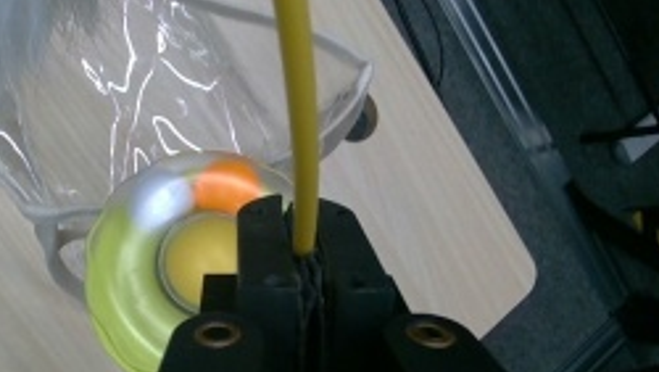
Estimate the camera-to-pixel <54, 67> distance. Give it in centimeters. Roughly 41.7 centimetres.
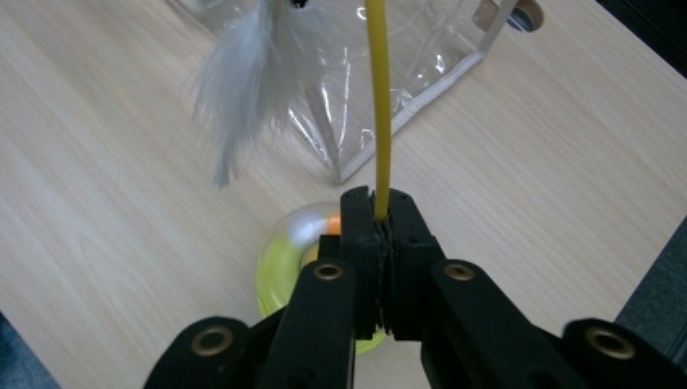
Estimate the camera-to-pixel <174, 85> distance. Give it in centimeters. Roughly 29.7 centimetres.
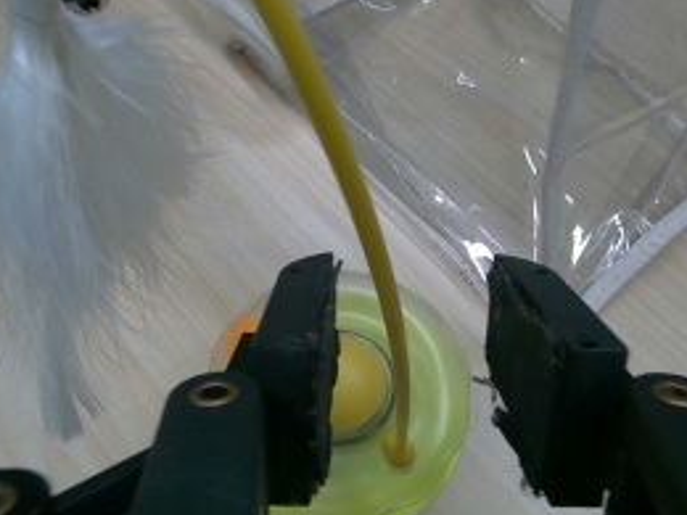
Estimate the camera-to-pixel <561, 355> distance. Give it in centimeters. Roughly 7.6 centimetres.
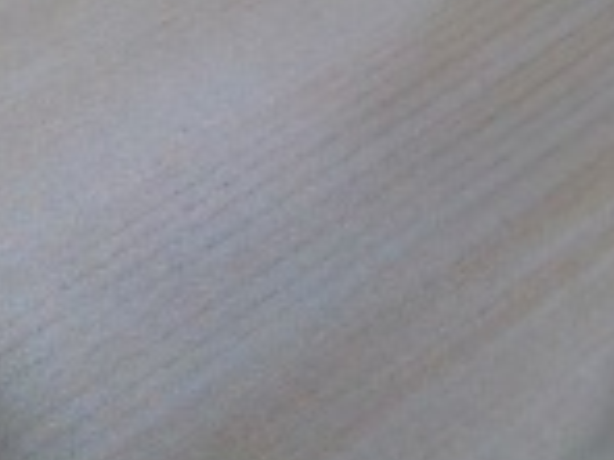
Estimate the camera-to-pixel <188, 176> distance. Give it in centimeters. Roughly 11.3 centimetres.
